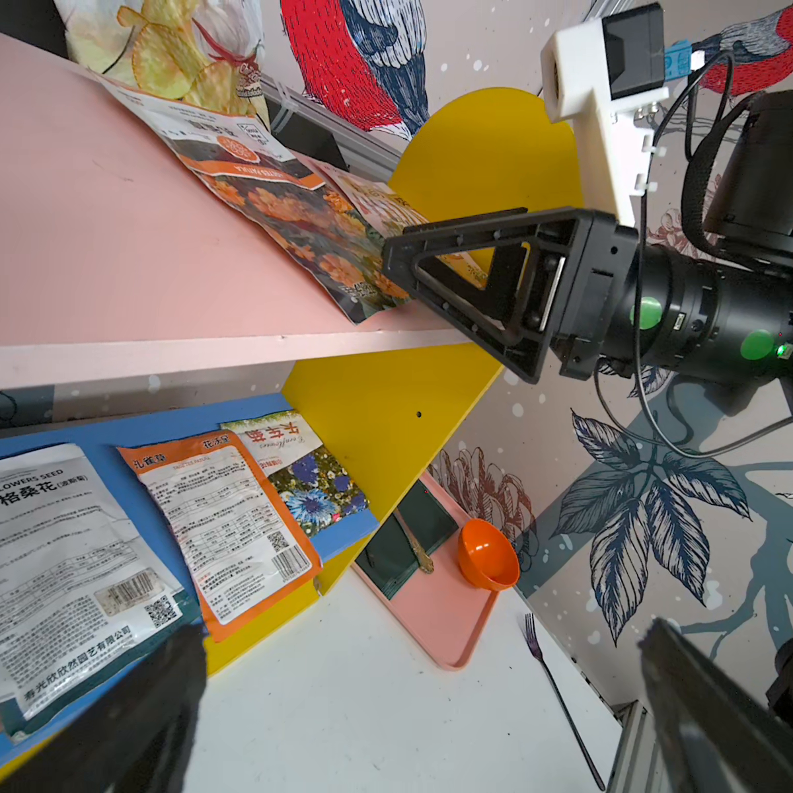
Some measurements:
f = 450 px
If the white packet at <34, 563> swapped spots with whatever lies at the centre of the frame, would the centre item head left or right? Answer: left
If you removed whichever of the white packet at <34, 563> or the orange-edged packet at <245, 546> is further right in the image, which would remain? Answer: the white packet
